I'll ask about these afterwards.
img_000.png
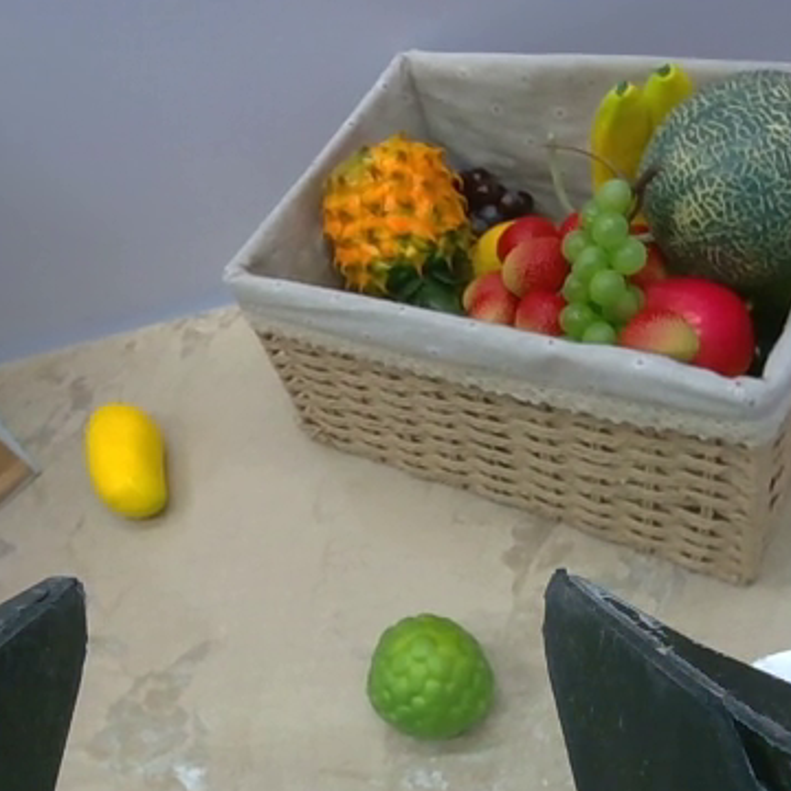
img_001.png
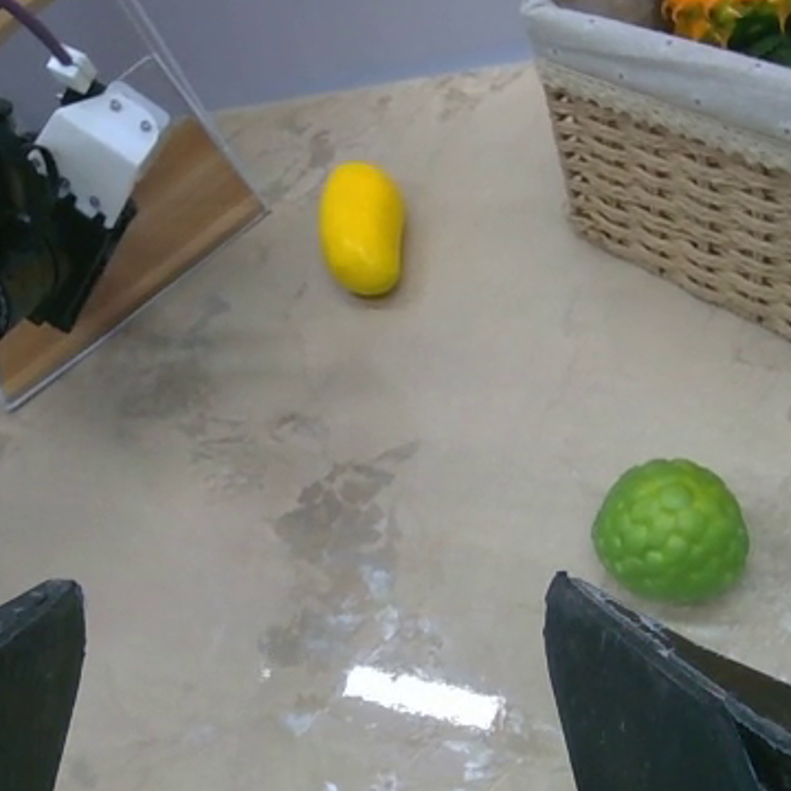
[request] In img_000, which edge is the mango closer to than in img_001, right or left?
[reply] left
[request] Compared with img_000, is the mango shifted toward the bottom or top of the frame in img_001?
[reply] top
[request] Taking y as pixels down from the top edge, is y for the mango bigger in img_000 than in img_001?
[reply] yes
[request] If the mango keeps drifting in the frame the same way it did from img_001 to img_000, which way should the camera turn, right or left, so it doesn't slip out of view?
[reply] left
